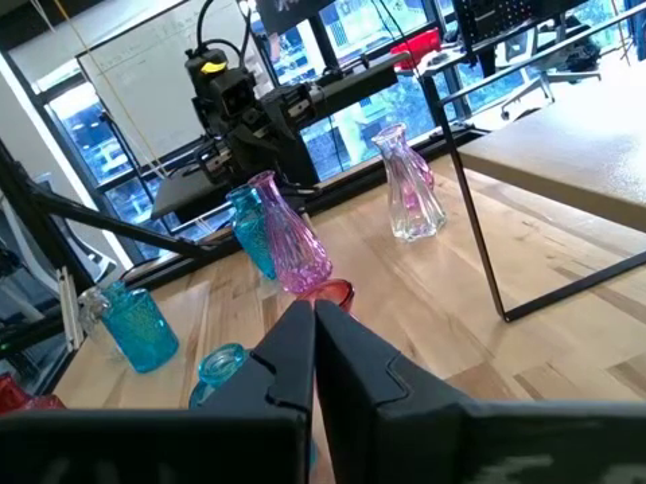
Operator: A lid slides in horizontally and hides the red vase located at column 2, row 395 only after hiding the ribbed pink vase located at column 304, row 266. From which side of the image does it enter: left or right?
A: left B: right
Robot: B: right
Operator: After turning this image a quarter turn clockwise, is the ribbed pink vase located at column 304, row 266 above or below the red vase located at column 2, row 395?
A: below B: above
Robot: A: below
